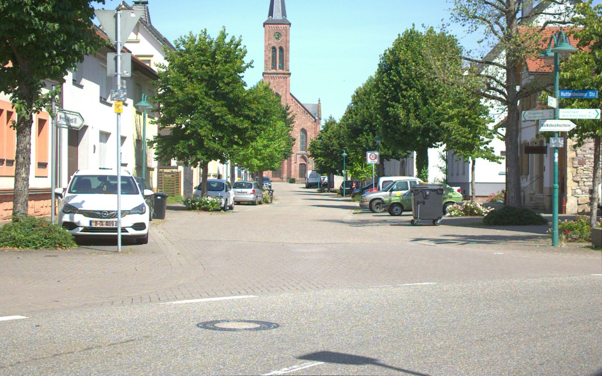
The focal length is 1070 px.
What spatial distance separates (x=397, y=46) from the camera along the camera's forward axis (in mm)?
58338

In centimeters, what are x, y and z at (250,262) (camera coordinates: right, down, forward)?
(-80, 127, 1746)

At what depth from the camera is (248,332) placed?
990cm

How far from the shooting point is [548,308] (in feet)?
39.1

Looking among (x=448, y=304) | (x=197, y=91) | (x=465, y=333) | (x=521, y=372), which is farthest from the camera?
(x=197, y=91)

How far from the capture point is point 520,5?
3370cm

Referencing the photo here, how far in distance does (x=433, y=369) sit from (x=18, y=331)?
3888 mm

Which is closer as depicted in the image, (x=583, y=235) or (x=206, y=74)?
(x=583, y=235)

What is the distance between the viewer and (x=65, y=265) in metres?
16.1

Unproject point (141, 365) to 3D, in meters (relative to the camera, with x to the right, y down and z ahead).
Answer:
(-1.21, 1.38, 8.25)

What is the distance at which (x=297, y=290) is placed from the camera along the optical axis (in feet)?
44.1

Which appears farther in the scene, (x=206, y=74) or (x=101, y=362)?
(x=206, y=74)

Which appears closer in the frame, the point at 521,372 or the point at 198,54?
the point at 521,372

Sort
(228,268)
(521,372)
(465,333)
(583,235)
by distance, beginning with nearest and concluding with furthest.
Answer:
(521,372)
(465,333)
(228,268)
(583,235)

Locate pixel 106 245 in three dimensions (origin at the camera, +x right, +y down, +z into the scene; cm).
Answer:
(-372, 118, 2078)

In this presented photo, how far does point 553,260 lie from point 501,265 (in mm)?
1570

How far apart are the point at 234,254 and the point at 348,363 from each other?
35.1 feet

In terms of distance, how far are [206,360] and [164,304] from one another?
364cm

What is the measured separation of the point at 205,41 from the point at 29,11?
109ft

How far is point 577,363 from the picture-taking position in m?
8.48

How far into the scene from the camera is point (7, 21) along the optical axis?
741 inches

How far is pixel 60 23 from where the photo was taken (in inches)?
764

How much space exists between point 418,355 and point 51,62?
508 inches
